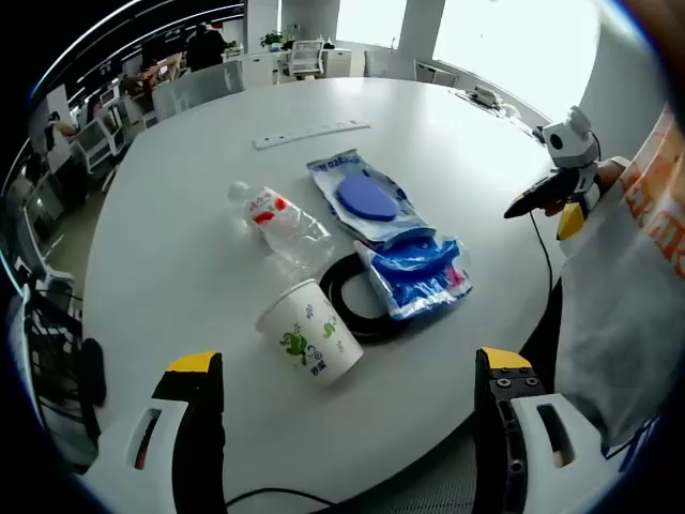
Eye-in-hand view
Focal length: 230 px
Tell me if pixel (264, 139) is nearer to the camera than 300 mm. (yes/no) No.
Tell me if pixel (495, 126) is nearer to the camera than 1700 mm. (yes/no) Yes.
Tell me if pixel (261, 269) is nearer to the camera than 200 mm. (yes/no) No.
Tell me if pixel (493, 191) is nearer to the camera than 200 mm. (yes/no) No.
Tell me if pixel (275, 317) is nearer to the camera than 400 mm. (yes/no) Yes.
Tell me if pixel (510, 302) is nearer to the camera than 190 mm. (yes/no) No.
